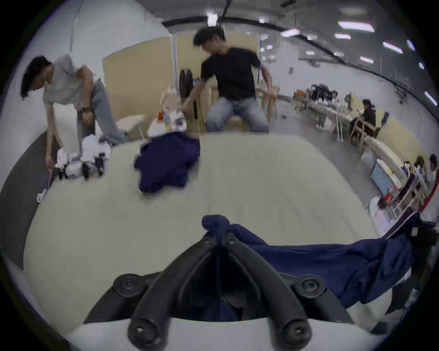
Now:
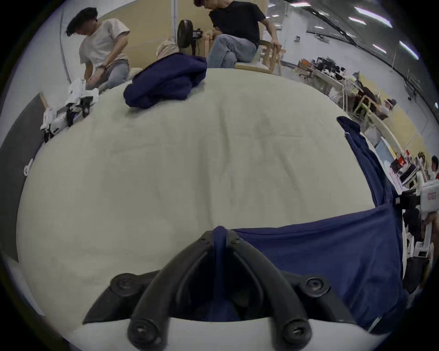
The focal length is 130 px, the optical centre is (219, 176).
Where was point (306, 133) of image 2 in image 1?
[273, 216]
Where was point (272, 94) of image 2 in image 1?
[253, 173]
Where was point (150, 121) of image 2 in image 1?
[158, 211]
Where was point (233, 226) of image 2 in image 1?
hidden
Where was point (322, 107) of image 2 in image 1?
[302, 169]
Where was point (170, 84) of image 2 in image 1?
[170, 176]
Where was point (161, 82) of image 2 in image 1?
[163, 174]
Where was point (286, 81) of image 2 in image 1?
[273, 142]
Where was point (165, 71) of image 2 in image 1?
[165, 160]
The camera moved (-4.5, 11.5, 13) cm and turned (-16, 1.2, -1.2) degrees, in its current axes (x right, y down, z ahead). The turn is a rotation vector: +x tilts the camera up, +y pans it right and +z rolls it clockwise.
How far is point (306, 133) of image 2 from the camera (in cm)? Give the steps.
In image 1: (273, 216)
Lens distortion: too large to triangulate
Depth ≈ 23.7 cm
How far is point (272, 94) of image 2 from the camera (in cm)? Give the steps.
In image 1: (253, 173)
Lens distortion: too large to triangulate
Depth ≈ 33.7 cm
